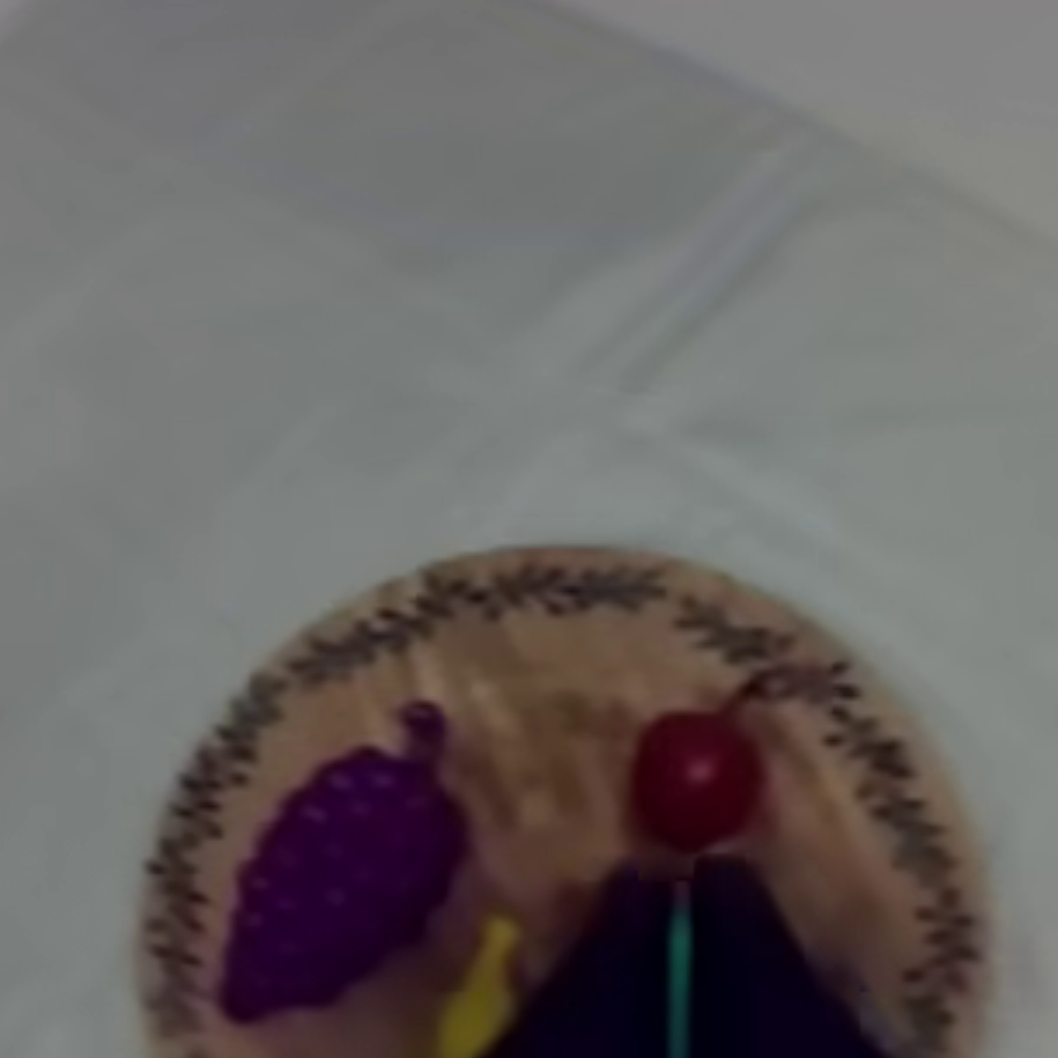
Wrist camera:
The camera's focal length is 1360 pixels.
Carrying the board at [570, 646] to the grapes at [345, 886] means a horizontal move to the left in the frame.
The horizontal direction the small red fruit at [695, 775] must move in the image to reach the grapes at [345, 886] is left.
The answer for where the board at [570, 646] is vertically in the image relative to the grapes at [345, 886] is up.
